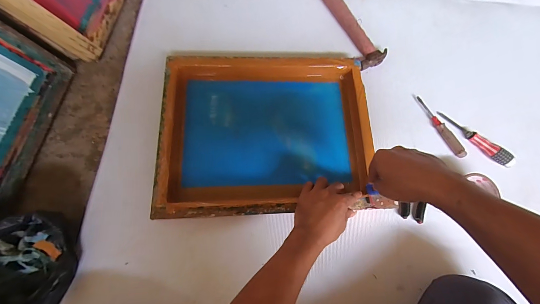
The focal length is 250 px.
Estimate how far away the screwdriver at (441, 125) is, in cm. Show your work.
Opposite edges: (416, 95), (464, 157)
Actual span across the line of sight ≈ 18.4 cm
Apparent span = √((464 - 416)² + (157 - 95)²) = 78 px
Depth = focal length · actual span / apparent span = 250 · 18.4 / 78 = 59.0 cm
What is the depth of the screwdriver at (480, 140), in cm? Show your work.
Opposite edges: (436, 112), (515, 159)
Actual span across the line of sight ≈ 21.3 cm
Apparent span = √((515 - 436)² + (159 - 112)²) = 92 px
Depth = focal length · actual span / apparent span = 250 · 21.3 / 92 = 57.9 cm
